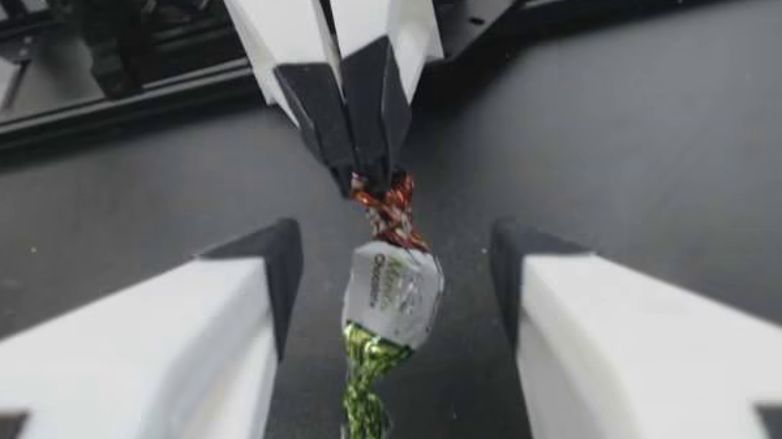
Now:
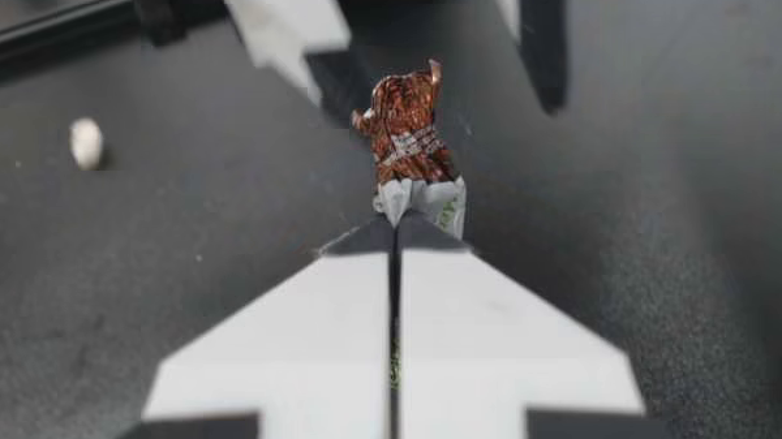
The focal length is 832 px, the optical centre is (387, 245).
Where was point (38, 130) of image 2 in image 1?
[57, 216]
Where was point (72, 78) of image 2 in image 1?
[95, 167]
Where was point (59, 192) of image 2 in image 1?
[73, 279]
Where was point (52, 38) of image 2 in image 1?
[79, 126]
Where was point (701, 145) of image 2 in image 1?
[715, 277]
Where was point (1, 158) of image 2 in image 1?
[19, 241]
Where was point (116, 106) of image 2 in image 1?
[137, 197]
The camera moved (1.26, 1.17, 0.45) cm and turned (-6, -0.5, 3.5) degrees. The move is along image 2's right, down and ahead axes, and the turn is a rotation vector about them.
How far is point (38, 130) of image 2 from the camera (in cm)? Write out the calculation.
In image 1: (57, 216)
Lens distortion: small
Corrected for the turn = (57, 216) rotated by (6, 0.5, -3.5) degrees = (59, 149)
Parallax in x = 59 - 38 = 21 px
Pixels from centre = 59 - 387 = -328 px
Depth = (focal length · move right - pixels from centre · move ahead) / parallax = (832 · 1.26 - (-328) · 0.45) / 21 = (1048.32 - (-147.6)) / 21 = 1195.92 / 21 = 56.9 cm
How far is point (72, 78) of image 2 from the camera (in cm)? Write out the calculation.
In image 1: (95, 167)
Lens distortion: small
Corrected for the turn = (95, 167) rotated by (6, 0.5, -3.5) degrees = (92, 96)
Parallax in x = 92 - 72 = 20 px
Pixels from centre = 92 - 387 = -295 px
Depth = (focal length · move right - pixels from centre · move ahead) / parallax = (832 · 1.26 - (-295) · 0.45) / 20 = (1048.32 - (-132.75)) / 20 = 1181.07 / 20 = 59.1 cm
